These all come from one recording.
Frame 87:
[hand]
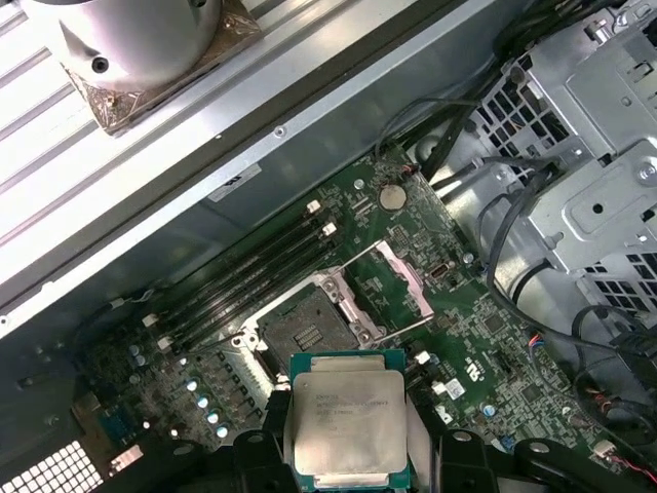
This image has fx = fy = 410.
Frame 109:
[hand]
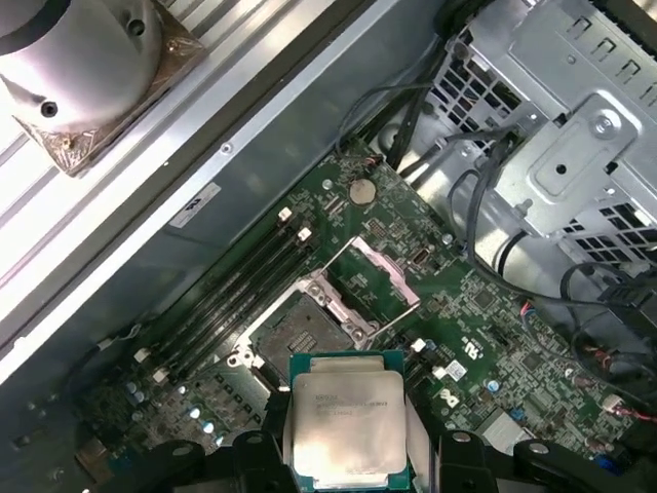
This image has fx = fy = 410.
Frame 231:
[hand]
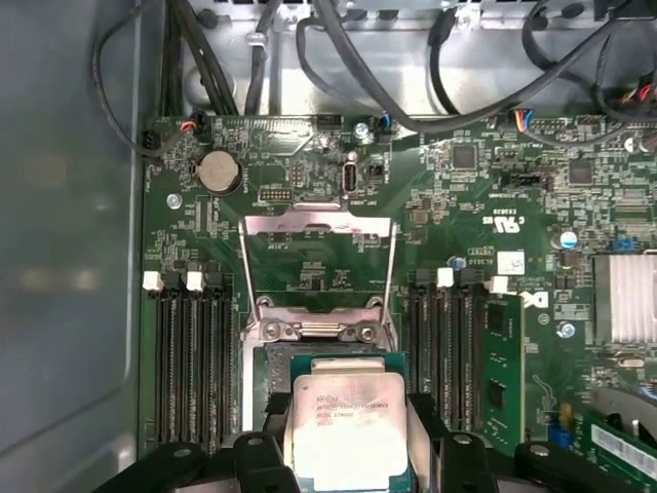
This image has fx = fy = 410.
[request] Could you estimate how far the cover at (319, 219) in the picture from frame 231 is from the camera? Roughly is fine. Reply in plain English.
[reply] It's 202 mm away.
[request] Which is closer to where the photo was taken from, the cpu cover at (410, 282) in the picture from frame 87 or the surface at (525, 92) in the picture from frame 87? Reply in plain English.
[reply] The surface at (525, 92) in the picture from frame 87 is closer to the camera.
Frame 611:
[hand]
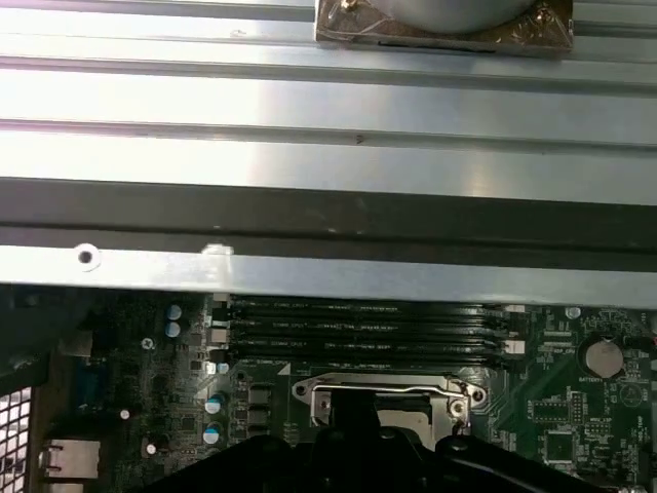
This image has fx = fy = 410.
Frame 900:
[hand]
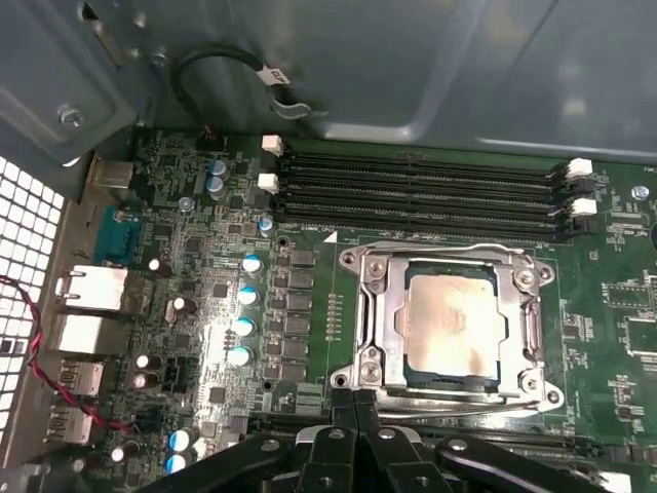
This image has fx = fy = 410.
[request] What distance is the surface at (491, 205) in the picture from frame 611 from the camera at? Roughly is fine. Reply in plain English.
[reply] 71 mm from the camera.
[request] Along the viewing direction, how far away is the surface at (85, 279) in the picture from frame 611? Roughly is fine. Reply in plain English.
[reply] The depth is 70 mm.
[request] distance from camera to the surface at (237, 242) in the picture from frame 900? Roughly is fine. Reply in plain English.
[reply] Approximately 196 mm.
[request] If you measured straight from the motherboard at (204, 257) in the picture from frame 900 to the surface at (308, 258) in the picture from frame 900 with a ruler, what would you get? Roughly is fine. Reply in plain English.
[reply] Estimated: 50 mm.
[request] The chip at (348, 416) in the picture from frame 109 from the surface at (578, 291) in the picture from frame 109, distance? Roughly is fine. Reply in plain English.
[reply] Close to 257 mm.
